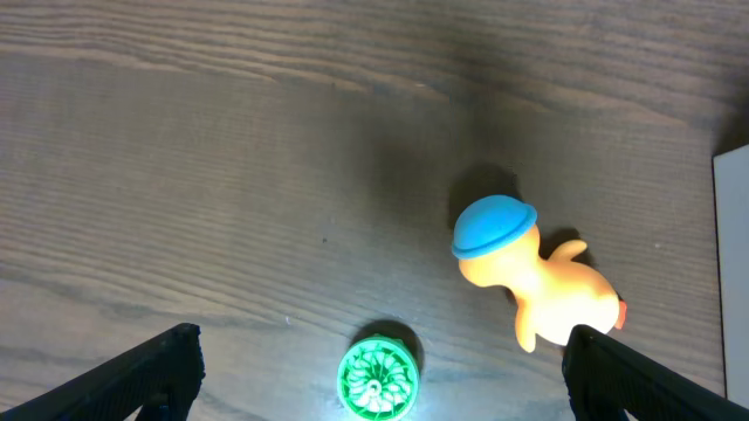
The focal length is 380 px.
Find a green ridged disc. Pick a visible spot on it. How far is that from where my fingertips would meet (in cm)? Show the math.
Where the fingertips would meet: at (373, 345), depth ~ 9.5 cm
Green ridged disc: at (377, 378), depth ~ 23.2 cm
Ahead = object depth - fingertip depth = 23.2 - 9.5 = 13.7 cm
Right of the fingertips ~ 0.1 cm
Down from the fingertips ~ 6.8 cm
Total distance = sqrt(ahead**2 + right**2 + down**2) = sqrt(13.7**2 + 0.1**2 + 6.8**2) = 15.3 cm
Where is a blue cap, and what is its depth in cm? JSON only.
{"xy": [494, 225], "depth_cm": 21.2}
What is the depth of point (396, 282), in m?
0.27
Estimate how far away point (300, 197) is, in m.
0.28
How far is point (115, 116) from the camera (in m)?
0.31
